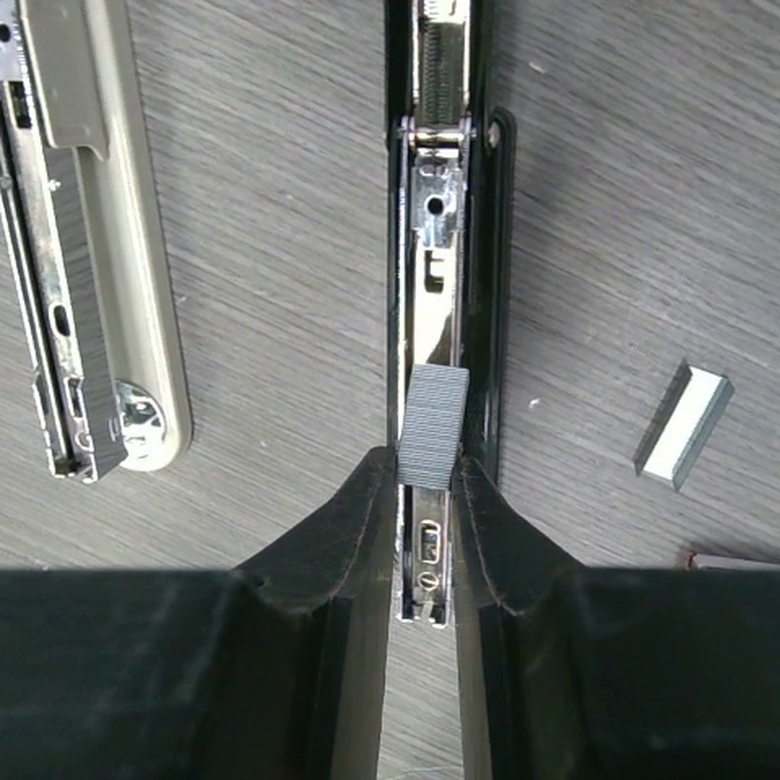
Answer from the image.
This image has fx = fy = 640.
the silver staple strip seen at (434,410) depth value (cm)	13.3
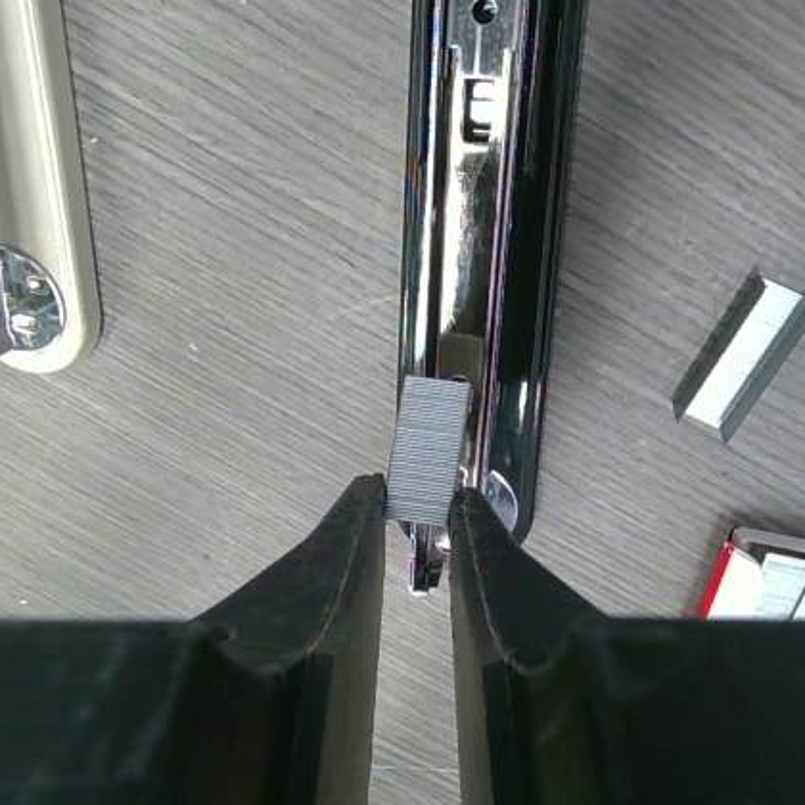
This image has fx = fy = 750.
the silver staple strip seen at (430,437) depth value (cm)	13.5
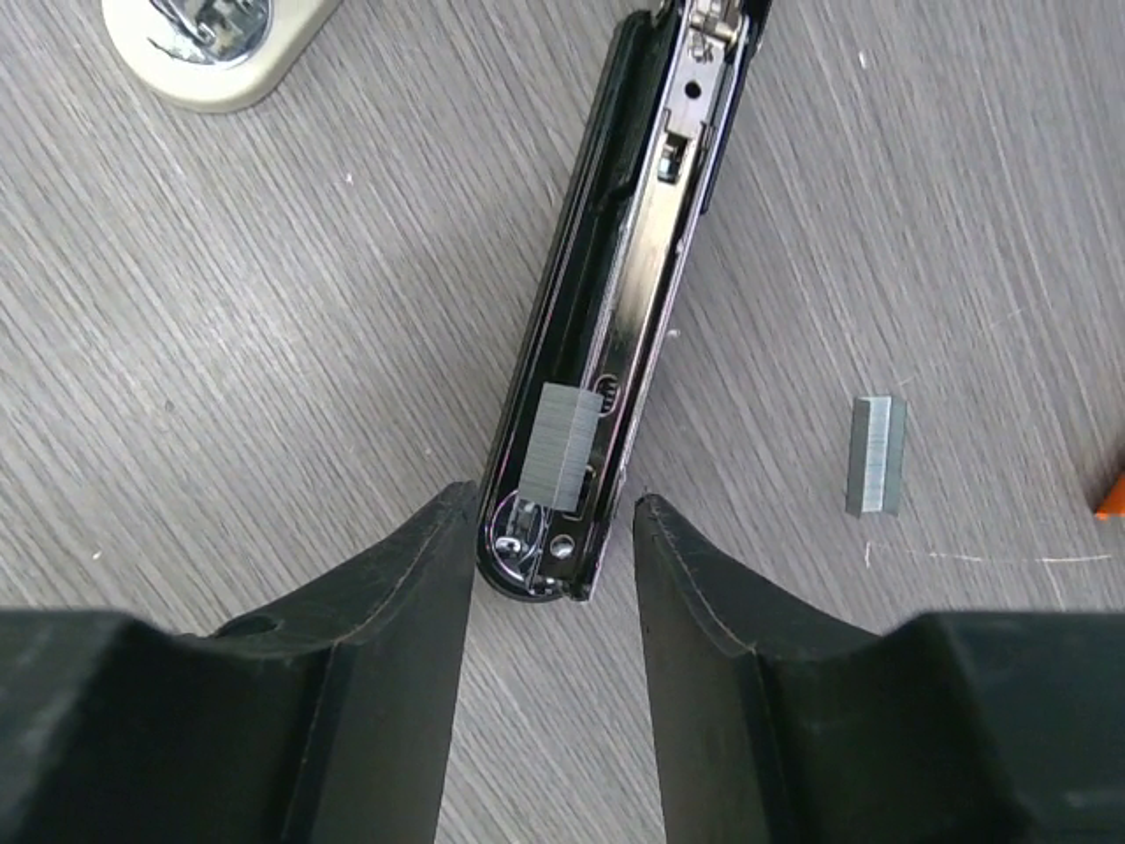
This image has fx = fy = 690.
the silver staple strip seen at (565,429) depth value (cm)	15.9
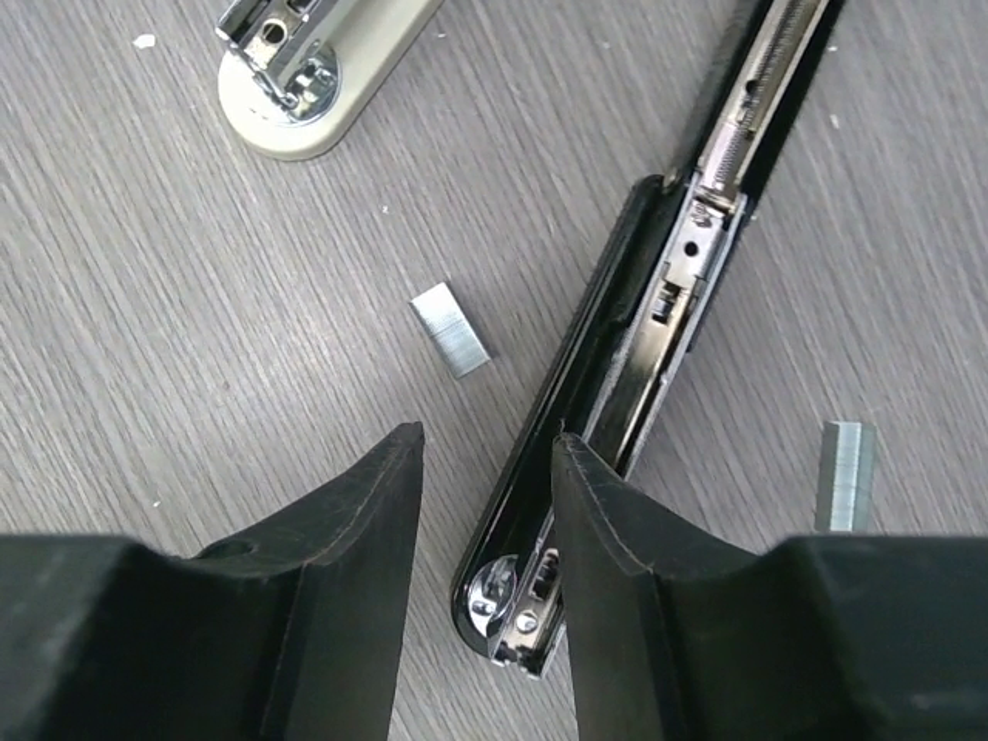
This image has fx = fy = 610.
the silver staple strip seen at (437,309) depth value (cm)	18.1
